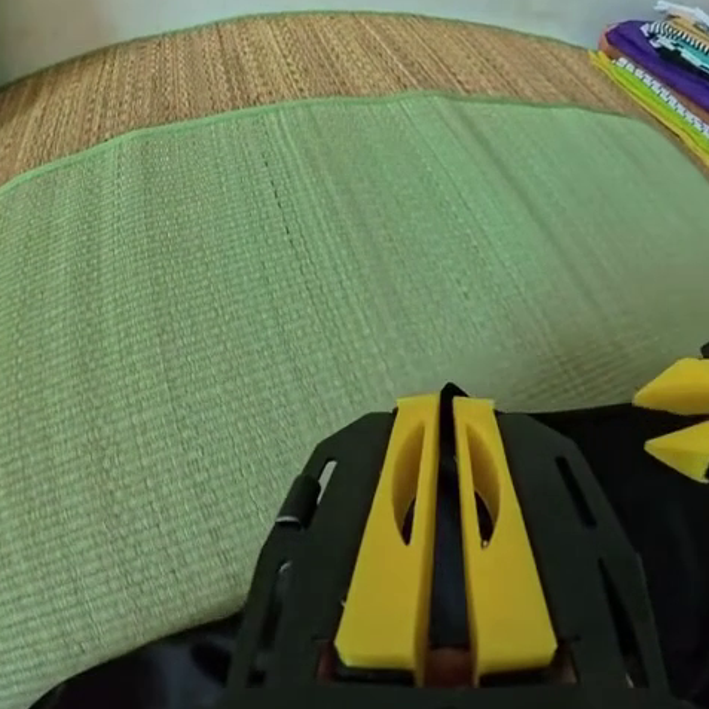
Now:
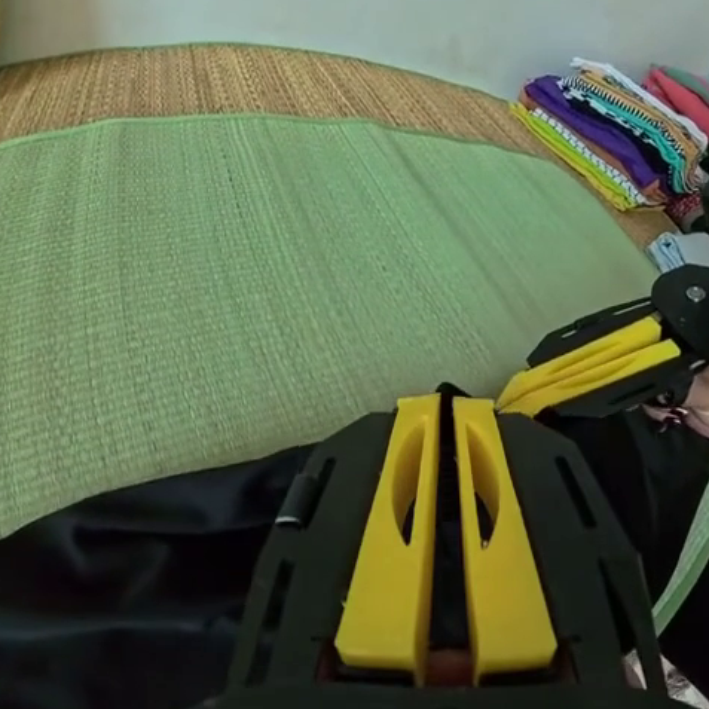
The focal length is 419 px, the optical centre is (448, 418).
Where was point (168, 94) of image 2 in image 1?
[195, 88]
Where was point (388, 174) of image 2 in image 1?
[462, 162]
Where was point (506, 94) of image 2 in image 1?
[584, 41]
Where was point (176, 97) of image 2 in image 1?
[204, 91]
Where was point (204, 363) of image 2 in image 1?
[265, 447]
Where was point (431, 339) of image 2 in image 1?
[521, 386]
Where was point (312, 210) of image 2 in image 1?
[375, 224]
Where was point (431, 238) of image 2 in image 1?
[517, 245]
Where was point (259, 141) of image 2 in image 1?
[305, 137]
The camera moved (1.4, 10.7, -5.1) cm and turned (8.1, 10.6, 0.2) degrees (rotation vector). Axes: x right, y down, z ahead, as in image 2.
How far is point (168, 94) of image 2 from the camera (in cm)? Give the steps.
In image 1: (195, 88)
Lens distortion: too large to triangulate
Depth: about 43.6 cm
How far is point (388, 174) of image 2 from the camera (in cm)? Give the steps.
In image 1: (462, 162)
Lens distortion: too large to triangulate
Depth: about 54.7 cm
